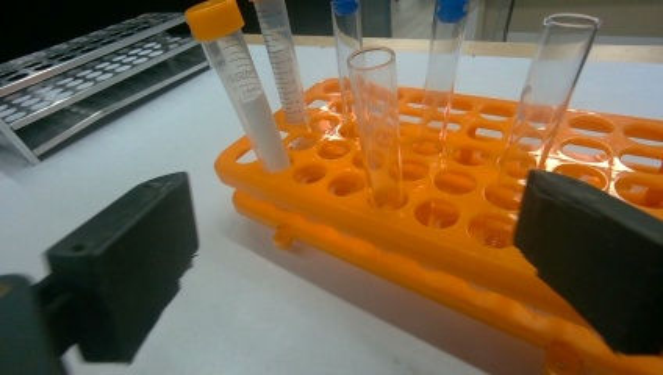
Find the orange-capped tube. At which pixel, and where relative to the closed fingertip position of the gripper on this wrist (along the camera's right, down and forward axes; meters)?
(238,86), offset (-0.050, -0.051, 0.037)

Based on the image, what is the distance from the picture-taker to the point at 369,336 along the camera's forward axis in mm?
155

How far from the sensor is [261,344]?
0.527ft

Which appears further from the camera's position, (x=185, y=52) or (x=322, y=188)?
(x=185, y=52)

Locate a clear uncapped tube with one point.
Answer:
[376,117]

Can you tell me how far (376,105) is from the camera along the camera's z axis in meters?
0.109

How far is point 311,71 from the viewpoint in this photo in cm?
41.1

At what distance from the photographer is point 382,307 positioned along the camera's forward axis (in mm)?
165

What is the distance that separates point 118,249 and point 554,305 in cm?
12.0

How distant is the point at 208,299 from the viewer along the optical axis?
0.607ft

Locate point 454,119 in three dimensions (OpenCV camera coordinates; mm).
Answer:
(71, -39, 195)

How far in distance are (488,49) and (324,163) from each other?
36.3cm

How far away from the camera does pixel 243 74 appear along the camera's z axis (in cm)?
14.7

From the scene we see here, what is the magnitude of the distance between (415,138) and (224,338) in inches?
5.54

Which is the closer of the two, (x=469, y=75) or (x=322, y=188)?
(x=322, y=188)

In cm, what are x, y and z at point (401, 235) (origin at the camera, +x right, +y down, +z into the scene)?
(2.8, 1.9, 13.7)

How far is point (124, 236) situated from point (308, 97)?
0.652 feet

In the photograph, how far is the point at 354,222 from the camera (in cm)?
14.9

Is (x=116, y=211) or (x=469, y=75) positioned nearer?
(x=116, y=211)
